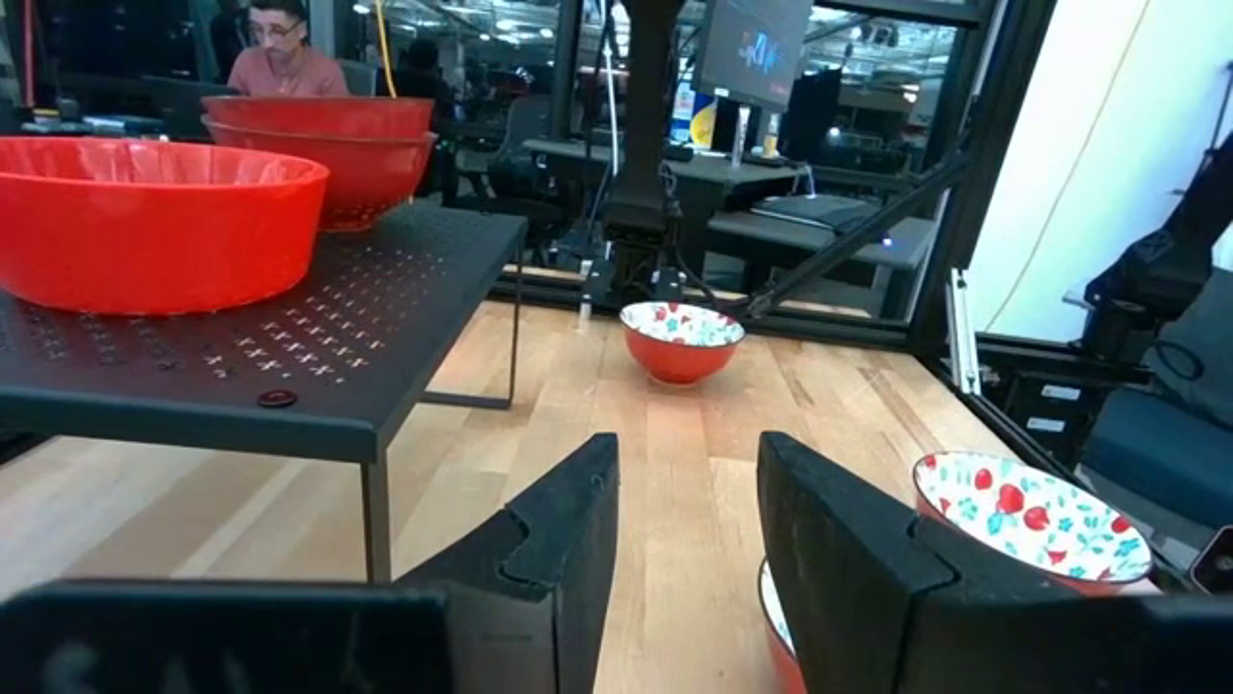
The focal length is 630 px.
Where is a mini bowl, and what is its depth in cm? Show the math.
Location: (661, 344)
Edges: (627, 340), (734, 348)
Span in pixels = sqrt((734 - 627)**2 + (348 - 340)**2) = 107 px
Real span ~ 9.8 cm
Distance = focal length * real span / span in pixels = 630 * 9.8 / 107 = 57.7 cm
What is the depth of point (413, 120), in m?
0.359
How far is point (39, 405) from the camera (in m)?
0.157
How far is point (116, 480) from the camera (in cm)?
37.0
